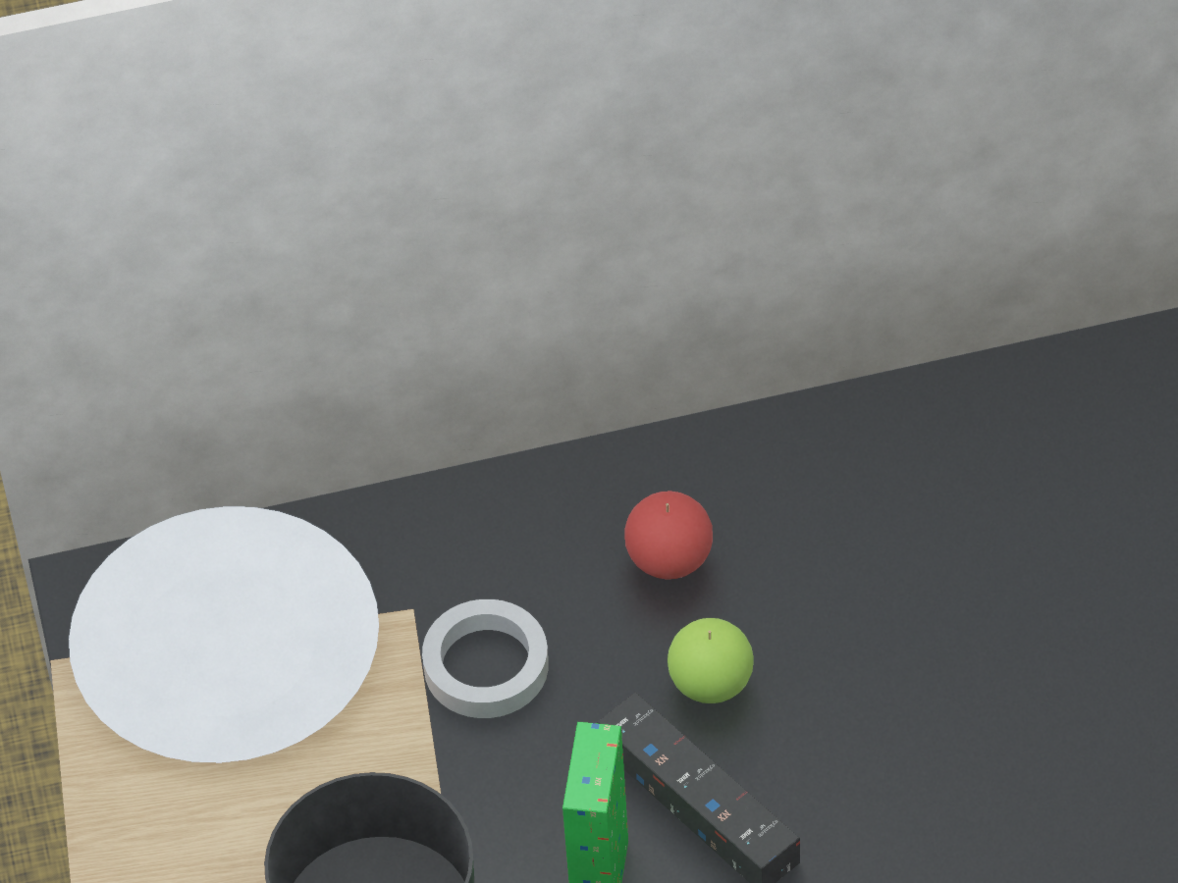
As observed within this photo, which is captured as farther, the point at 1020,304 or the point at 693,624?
the point at 1020,304

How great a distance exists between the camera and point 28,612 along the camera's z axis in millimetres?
5180

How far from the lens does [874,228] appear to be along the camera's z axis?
171.41 inches

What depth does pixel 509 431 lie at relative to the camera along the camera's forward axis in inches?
175.78

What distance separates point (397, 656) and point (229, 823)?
21.5cm

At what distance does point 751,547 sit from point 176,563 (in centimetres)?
50.3

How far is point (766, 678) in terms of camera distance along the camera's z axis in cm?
399.6

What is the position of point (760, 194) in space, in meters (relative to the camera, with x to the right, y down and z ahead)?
(0.157, -0.226, 4.275)

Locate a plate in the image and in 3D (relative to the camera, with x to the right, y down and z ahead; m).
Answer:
(224,634), at (-0.315, 0.167, 4.041)

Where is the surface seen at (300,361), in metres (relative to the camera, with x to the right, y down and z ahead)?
(-0.265, -0.074, 4.305)

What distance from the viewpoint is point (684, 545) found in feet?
13.164

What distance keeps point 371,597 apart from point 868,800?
0.469 metres

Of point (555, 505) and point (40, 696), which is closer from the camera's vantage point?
point (555, 505)

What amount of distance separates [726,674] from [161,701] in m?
0.487

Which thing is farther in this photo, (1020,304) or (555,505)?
(1020,304)

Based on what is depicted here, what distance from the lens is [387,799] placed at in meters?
3.865

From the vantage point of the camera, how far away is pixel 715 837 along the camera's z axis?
3.874m

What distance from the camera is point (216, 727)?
13.052 feet
